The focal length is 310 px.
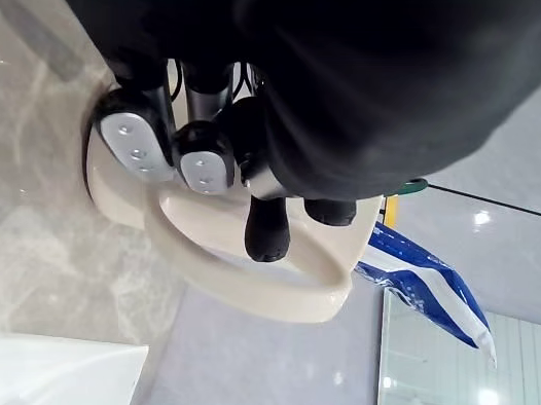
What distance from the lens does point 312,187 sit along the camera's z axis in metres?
0.084

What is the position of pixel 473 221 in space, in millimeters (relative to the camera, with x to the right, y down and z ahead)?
(336, 32, 536)

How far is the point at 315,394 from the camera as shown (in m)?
0.397

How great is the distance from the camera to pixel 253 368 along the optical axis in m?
0.393

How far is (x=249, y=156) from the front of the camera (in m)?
0.098

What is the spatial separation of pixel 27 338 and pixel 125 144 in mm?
84

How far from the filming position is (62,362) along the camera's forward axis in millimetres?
138

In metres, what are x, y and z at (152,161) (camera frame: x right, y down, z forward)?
(-0.040, -0.013, 0.103)

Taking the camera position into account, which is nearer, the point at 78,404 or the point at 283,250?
the point at 283,250

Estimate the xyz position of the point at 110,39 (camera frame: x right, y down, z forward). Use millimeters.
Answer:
(-36, -37, 69)

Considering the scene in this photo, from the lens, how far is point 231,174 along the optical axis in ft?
0.345

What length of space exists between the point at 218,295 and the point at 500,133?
0.686m

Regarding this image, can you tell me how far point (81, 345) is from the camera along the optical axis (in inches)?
6.11

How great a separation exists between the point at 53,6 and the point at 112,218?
9.0cm

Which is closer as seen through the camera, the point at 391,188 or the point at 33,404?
the point at 391,188

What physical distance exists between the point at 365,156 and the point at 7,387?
14.4 cm

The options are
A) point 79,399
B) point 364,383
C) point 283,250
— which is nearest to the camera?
point 283,250

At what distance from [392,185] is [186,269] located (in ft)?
0.240

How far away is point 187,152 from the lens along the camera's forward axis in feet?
0.307

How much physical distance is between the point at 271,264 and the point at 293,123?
79 mm

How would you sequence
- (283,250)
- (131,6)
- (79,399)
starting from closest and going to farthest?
1. (131,6)
2. (283,250)
3. (79,399)

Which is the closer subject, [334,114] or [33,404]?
[334,114]

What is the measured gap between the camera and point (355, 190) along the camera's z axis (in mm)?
82
